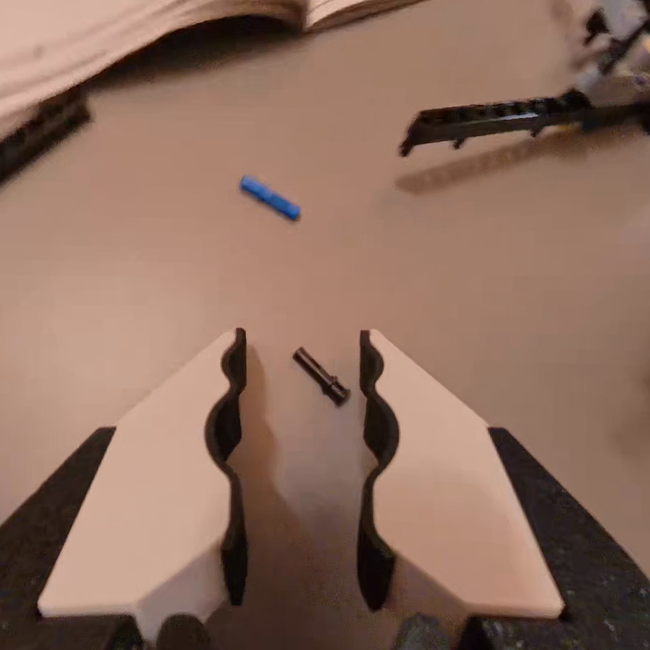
<question>How far does the camera sit from the spot at <612, 449>? Report lengths in millimeters.</question>
<answer>183 mm</answer>
<question>Which is nearest the camera out of the spot at <203, 364> and the spot at <478, 356>?</question>
<answer>the spot at <203, 364></answer>
<question>the camera and the spot at <100, 335> less than 100 mm apart? Yes or no?</question>
<answer>no</answer>
<question>If I'm looking through this camera, how far away is the spot at <163, 471>? Report lengths in millimeters.</question>
<answer>80 mm</answer>
<question>Where along the depth axis is the spot at <337, 112>, counting from the camera? Report lengths in millimeters.</question>
<answer>195 mm</answer>
<question>Find out if the spot at <518, 24> is farther than 100 mm from the camera
Yes or no?</question>
<answer>yes</answer>
